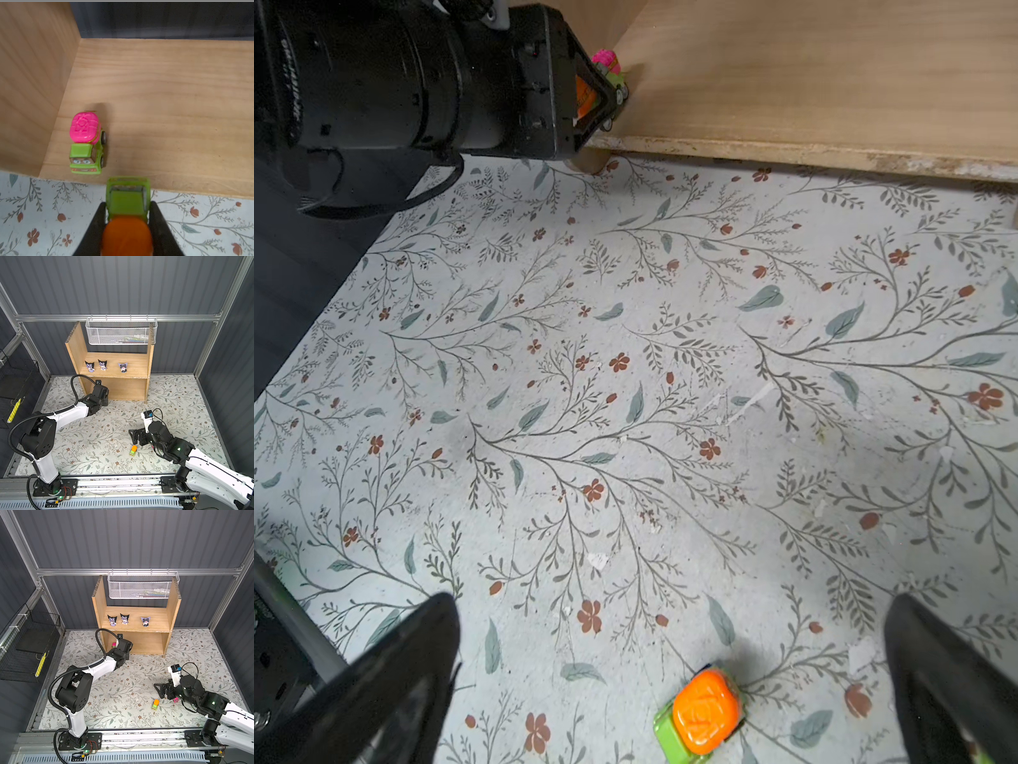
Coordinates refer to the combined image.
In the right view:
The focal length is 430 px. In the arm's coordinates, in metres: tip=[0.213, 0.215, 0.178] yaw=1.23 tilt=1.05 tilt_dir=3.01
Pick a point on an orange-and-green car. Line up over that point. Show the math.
Orange-and-green car: at (701, 718)
Going straight down, the gripper lands at: (777, 631)
Offset right in the picture ≈ -0.033 m
Offset up in the picture ≈ -0.033 m
Picture right, in the arm's axes = (cos(yaw), sin(yaw)) = (cos(1.23), sin(1.23)) = (0.334, 0.942)
Picture up, in the arm's axes = (-sin(yaw), cos(yaw)) = (-0.942, 0.334)
Move = offset right · picture right + offset up · picture up = -0.033 · (0.334, 0.942) + (-0.033) · (-0.942, 0.334) = (0.020, -0.042) m
New position = tip + move = (0.213, 0.215) + (0.020, -0.042) = (0.233, 0.173) m
Length of the move = √(0.020² + (-0.042)²) = 0.047 m
Already lined up (within 0.02 m)? 0.047 ≥ 0.02, so no
